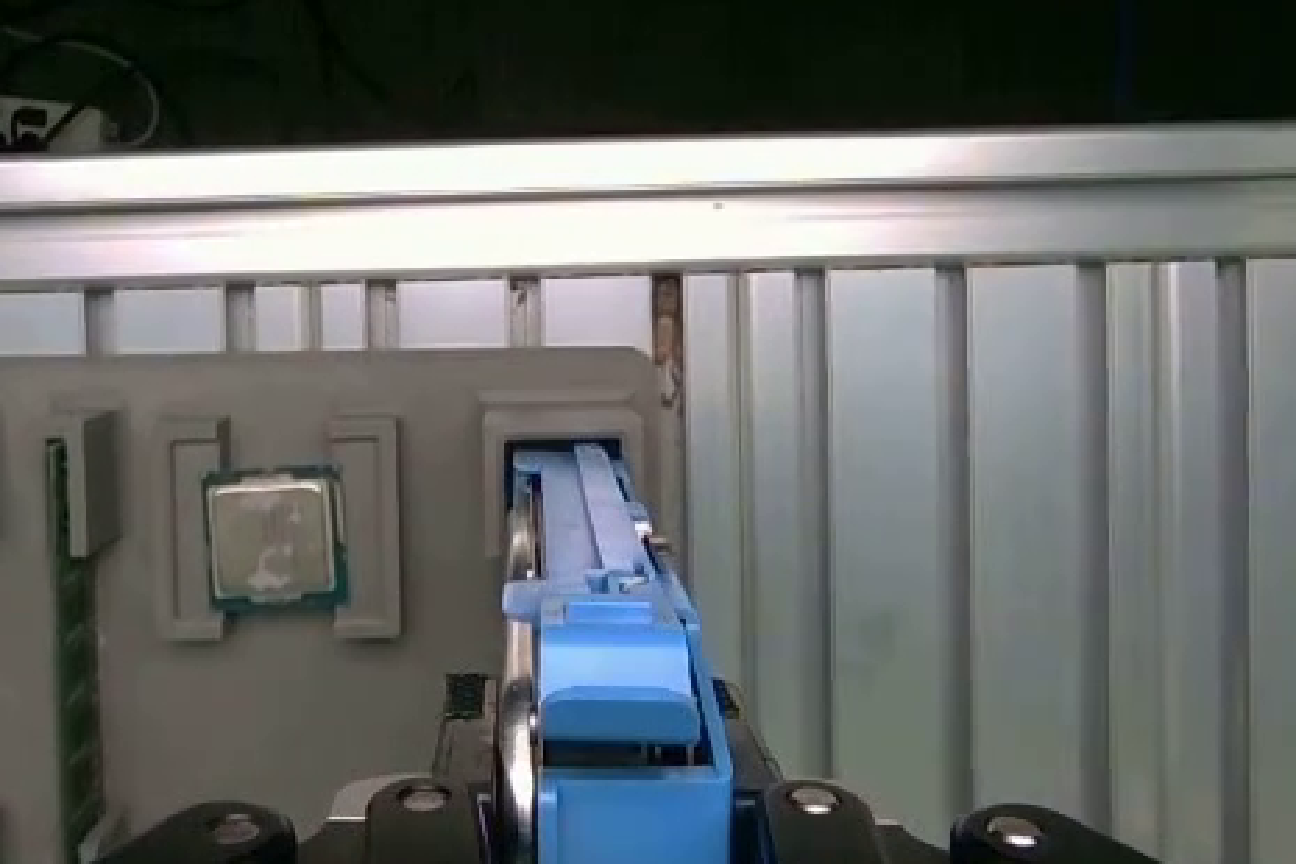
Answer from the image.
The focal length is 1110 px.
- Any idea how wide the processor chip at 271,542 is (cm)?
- About 3.5 cm, judging by the image.
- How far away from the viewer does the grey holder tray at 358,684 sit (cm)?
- 30.3 cm.
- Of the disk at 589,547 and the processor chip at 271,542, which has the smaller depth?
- The disk is in front.
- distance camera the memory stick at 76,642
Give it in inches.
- Somewhere near 11.3 in.
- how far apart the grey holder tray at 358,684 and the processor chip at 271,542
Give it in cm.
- ~4.9 cm
